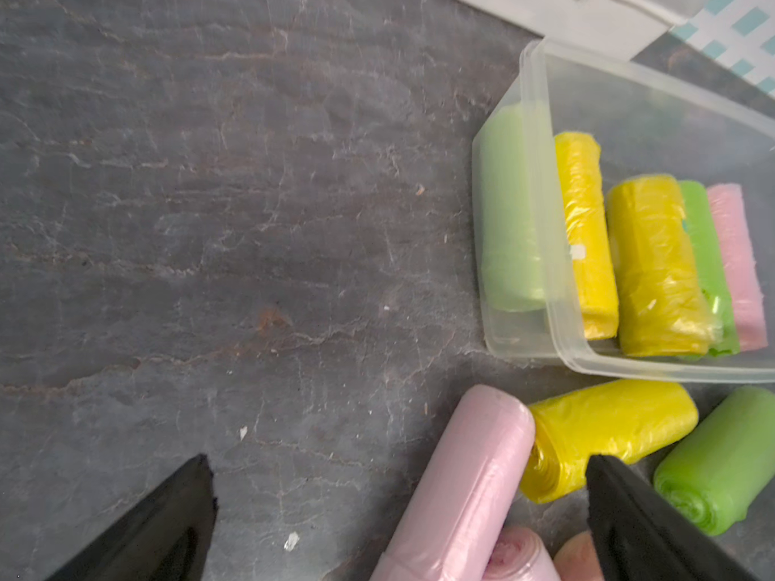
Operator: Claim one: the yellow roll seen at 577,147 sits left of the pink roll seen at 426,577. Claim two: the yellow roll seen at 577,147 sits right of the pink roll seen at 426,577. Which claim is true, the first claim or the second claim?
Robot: the second claim
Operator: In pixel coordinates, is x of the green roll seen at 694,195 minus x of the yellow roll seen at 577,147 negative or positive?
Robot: positive
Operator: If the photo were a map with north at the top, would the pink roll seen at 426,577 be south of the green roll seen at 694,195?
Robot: yes
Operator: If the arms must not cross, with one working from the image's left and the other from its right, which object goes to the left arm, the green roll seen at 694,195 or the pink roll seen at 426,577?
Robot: the pink roll
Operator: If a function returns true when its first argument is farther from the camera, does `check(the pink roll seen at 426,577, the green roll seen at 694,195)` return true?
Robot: no
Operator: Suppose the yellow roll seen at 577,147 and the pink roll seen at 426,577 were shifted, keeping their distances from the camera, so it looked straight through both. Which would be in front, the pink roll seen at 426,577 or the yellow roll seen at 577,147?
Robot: the pink roll
